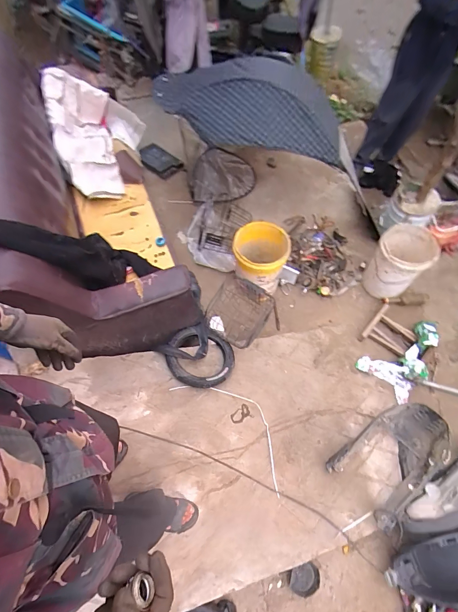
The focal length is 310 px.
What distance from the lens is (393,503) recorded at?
1.259 meters

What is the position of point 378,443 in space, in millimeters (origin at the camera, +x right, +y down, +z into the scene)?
(751, 699, 1457)

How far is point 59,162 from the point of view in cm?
190.1

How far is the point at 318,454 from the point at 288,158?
6.412ft

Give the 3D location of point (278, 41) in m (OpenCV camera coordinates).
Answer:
(0.276, -1.409, 2.083)

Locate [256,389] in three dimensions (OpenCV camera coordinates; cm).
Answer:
(14.0, 43.6, 152.2)

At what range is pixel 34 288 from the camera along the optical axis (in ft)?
3.843

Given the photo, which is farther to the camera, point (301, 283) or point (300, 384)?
point (301, 283)

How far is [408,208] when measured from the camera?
6.650 feet

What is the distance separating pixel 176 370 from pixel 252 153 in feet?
6.125

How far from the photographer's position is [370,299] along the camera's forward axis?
1.938 meters

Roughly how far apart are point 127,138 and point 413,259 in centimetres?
188.3

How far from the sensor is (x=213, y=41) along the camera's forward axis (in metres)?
2.467

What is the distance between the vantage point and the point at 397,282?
1810mm

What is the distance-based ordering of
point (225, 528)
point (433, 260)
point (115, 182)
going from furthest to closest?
point (115, 182) > point (433, 260) > point (225, 528)

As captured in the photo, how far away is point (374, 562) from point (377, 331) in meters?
1.173

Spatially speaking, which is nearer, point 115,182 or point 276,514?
point 276,514

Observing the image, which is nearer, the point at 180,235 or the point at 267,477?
the point at 267,477

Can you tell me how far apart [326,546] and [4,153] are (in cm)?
209.6

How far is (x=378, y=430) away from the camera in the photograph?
4.841 feet

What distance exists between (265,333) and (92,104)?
1.602m

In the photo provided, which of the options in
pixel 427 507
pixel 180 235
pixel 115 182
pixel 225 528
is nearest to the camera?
pixel 225 528

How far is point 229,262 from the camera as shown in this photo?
6.597ft
